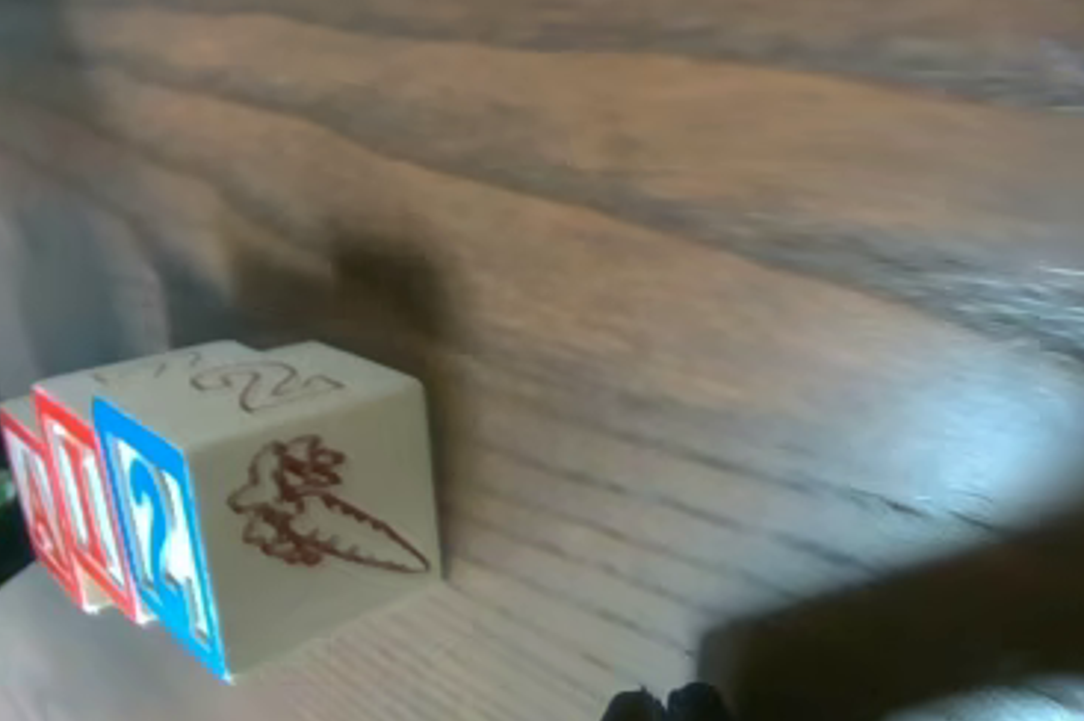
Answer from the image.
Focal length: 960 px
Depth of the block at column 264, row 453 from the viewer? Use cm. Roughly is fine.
10
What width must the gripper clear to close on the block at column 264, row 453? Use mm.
37
